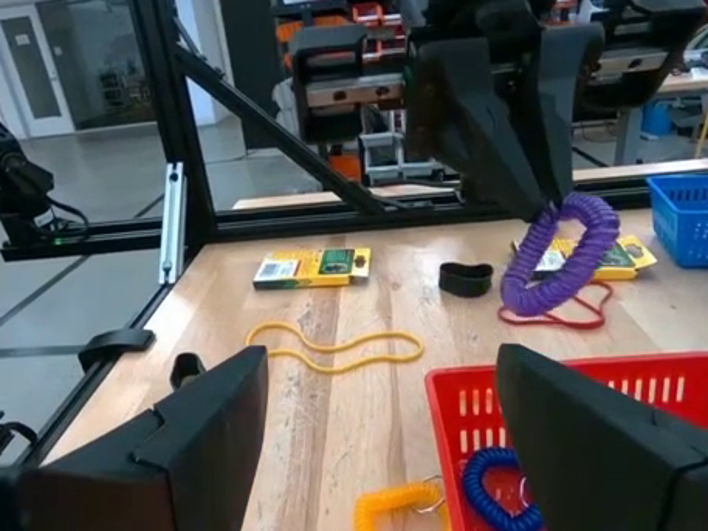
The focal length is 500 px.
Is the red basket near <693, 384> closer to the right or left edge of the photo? right
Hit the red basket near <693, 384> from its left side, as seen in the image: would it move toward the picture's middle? no
